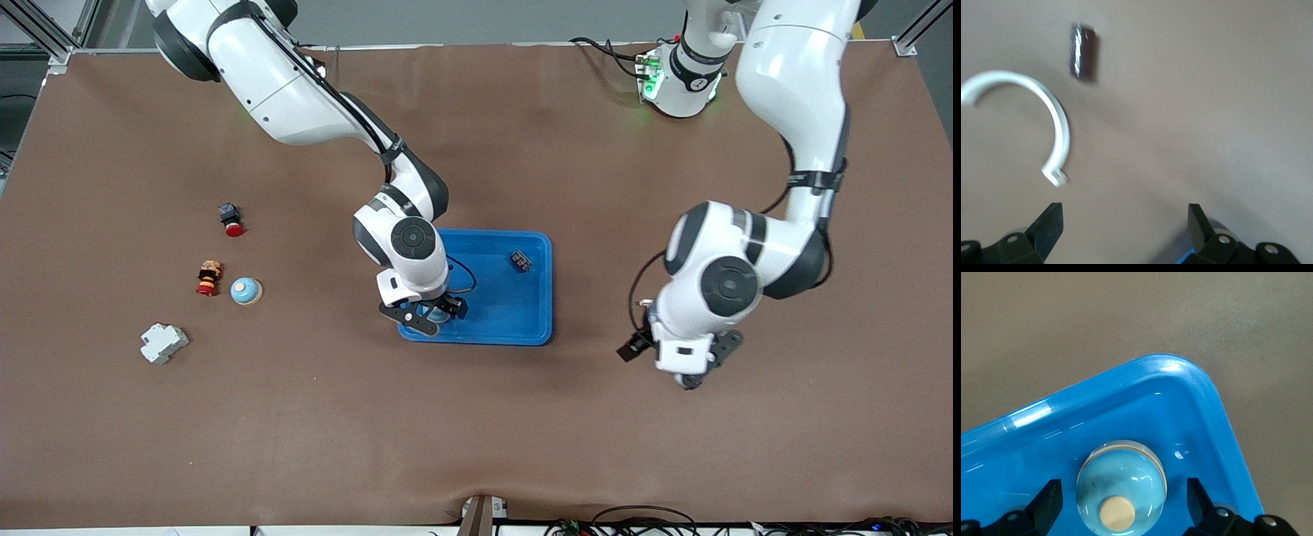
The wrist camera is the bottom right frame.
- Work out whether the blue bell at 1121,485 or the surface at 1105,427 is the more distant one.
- The surface at 1105,427
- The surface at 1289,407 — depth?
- Around 159 mm
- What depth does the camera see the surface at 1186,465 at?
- Around 160 mm
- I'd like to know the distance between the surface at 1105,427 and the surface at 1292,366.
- Around 146 mm
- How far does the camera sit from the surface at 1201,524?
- Around 93 mm
